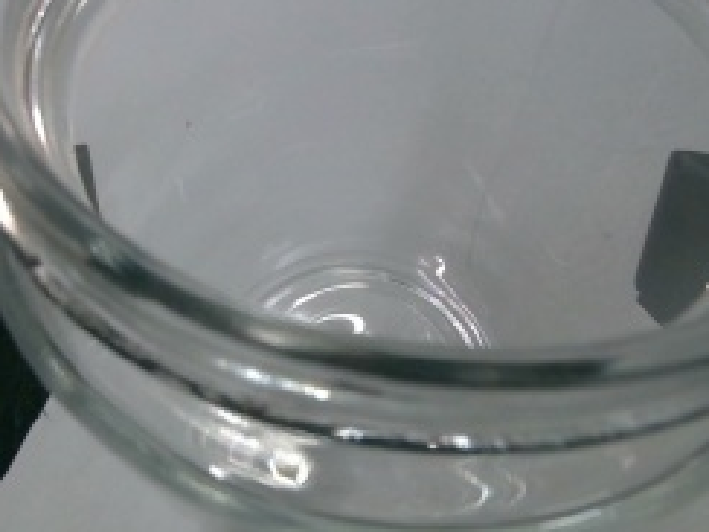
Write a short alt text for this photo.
Close-up of the rim of a clear glass jar, looking down inside it.
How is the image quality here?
The image is rather soft and dull, with bright highlights reflecting off the glass.
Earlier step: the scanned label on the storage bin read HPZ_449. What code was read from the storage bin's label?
HPZ_449
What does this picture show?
It shows a clear, round glass container seen from above at an angle, with a pale grey surface behind it and dark grey shapes at the left and right.
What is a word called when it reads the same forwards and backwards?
It is called a palindrome.
Depth-wise, which is further back, point (x=225, y=338) or point (x=350, y=300)?
point (x=350, y=300)
Distance of the jar seen at (x=446, y=204) from camera < 9.4 cm?
no
How much is the distance from point (x=350, y=300) to point (x=45, y=315)? Round it.
about 12 cm
The jar seen at (x=446, y=204) and point (x=277, y=260): distance? Round it.
about 5 cm
